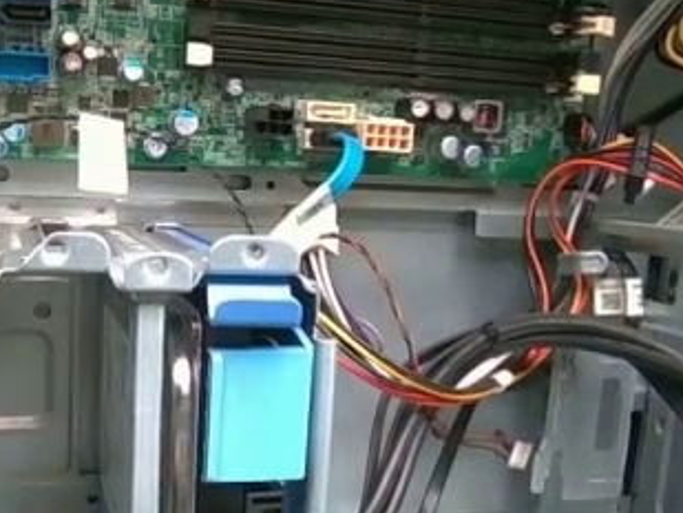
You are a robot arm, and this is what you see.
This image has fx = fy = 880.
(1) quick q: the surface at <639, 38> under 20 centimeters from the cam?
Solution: no
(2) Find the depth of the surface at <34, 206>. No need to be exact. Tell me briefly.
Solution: Somewhere near 30 centimeters.
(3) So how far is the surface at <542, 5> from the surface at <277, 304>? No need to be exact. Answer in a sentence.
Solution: My estimate is 22 centimeters.
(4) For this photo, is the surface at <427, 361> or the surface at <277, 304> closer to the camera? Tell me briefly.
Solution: The surface at <277, 304>.
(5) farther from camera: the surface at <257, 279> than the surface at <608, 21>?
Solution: no
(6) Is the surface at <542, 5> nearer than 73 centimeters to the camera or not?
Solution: yes
